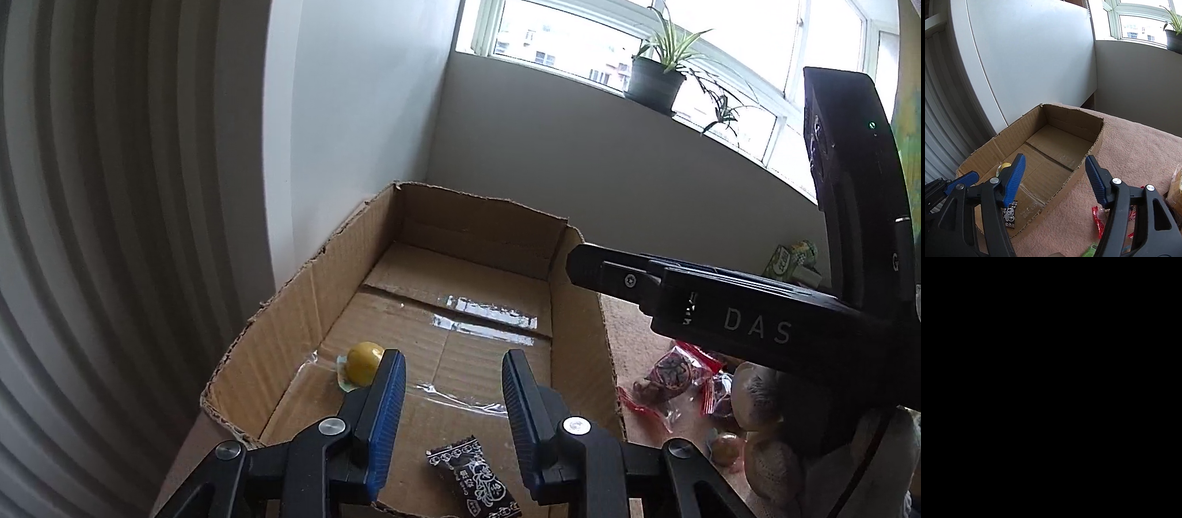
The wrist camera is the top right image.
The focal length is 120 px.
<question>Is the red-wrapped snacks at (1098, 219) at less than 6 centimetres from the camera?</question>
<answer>no</answer>
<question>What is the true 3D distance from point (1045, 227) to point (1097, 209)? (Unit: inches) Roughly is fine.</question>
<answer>~3 inches</answer>
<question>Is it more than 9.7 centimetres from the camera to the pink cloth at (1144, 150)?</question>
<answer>yes</answer>
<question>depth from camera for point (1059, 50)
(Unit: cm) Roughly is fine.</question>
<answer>~37 centimetres</answer>
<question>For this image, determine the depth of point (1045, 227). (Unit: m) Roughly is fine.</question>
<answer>~0.14 metres</answer>
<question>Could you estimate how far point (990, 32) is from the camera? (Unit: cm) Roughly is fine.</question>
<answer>~18 centimetres</answer>
